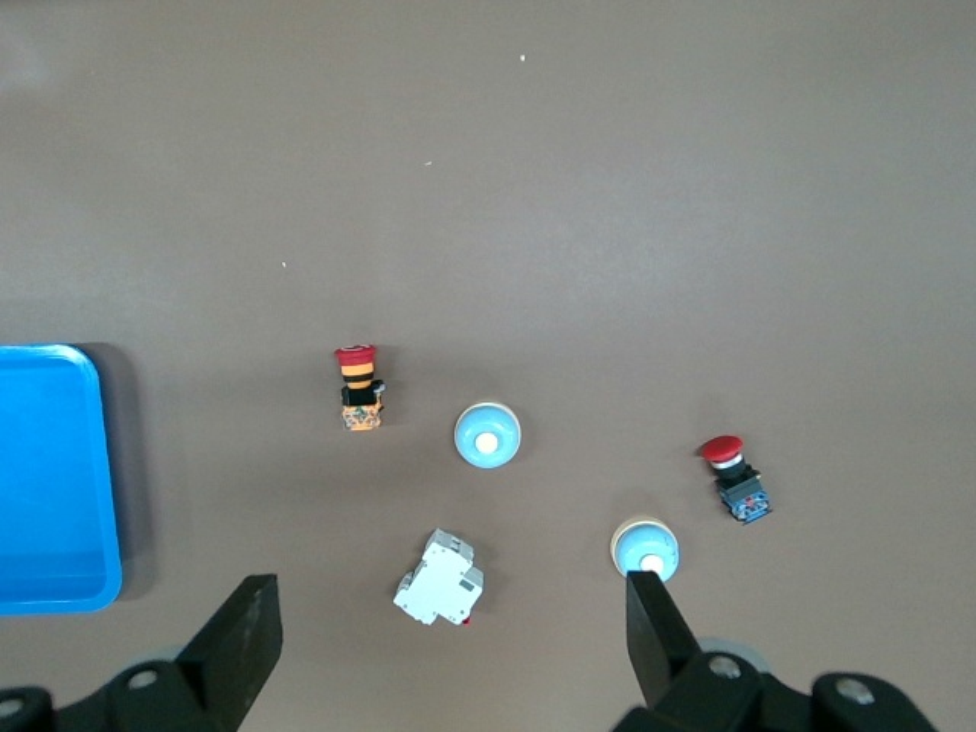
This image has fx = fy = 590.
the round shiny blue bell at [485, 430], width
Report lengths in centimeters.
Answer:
about 6.1 cm
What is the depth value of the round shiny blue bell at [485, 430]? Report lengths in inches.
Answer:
about 21.5 in
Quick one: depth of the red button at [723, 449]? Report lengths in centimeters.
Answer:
about 54.9 cm
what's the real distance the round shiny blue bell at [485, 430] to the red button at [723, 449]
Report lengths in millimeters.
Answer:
about 223 mm
